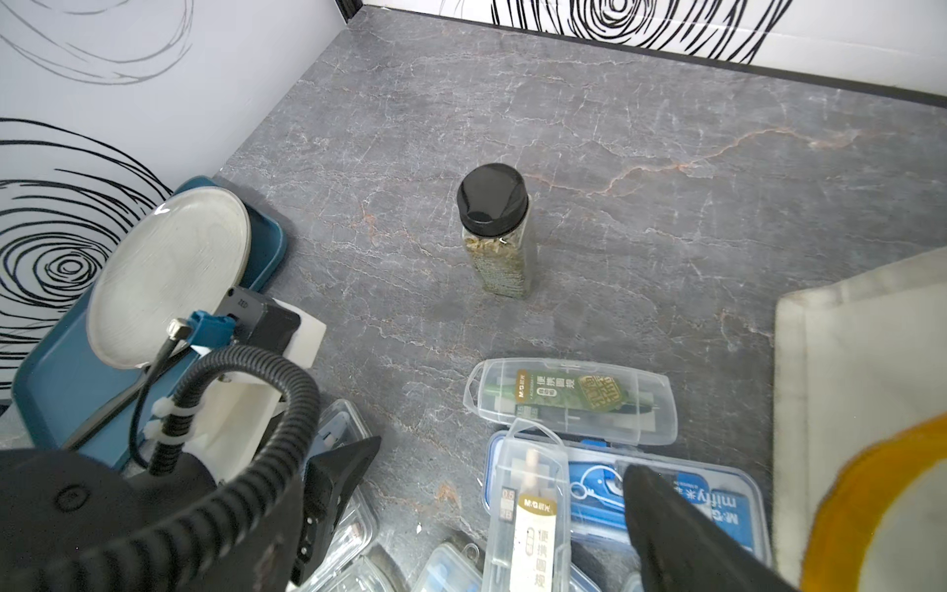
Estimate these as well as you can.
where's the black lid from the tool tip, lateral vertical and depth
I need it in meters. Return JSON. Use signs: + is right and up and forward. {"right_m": 0.015, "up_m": 0.051, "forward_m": 0.137}
